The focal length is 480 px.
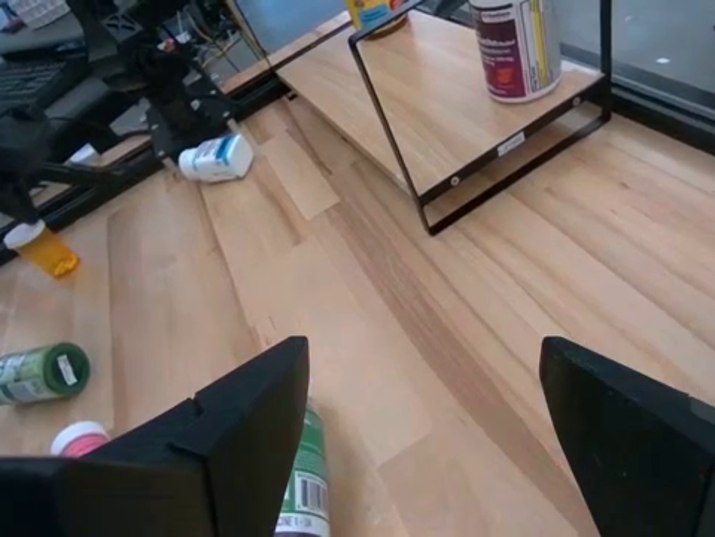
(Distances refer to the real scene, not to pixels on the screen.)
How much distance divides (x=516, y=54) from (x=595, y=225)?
0.491 ft

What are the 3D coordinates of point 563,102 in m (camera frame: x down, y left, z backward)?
(-0.139, -0.173, -0.393)

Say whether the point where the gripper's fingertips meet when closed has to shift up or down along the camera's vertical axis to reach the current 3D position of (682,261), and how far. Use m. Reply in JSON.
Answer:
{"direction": "up", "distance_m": 0.024}

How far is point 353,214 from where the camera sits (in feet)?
1.590

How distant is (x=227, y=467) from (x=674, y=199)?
38.9 centimetres

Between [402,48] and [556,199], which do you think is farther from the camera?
[402,48]

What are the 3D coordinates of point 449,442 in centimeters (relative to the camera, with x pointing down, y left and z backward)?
(10.9, -5.8, -29.9)

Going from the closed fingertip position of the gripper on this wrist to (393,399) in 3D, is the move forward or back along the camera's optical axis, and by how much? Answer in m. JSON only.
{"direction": "forward", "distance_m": 0.225}

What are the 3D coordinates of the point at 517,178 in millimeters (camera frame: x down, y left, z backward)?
(-81, -144, -425)

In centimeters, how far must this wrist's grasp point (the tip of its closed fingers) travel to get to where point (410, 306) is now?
27.4

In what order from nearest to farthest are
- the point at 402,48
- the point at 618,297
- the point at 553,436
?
1. the point at 553,436
2. the point at 618,297
3. the point at 402,48

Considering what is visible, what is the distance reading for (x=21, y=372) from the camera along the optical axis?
1.457 feet

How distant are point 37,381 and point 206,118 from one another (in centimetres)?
42.2

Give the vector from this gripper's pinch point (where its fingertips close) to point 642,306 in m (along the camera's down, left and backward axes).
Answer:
(0.006, -0.171, -0.197)

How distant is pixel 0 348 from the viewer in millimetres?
573

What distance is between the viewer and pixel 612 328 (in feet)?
0.996

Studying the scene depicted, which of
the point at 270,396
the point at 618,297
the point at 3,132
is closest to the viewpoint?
the point at 270,396

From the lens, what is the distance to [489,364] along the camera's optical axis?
32.2cm

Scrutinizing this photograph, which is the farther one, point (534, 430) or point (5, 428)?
point (5, 428)

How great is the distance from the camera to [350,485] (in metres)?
0.306

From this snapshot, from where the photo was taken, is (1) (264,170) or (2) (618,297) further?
(1) (264,170)

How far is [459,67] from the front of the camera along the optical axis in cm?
49.9

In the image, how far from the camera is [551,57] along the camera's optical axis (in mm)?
385

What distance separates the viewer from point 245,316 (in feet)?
1.468

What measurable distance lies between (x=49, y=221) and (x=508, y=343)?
67.7cm

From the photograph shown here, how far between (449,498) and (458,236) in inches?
8.31
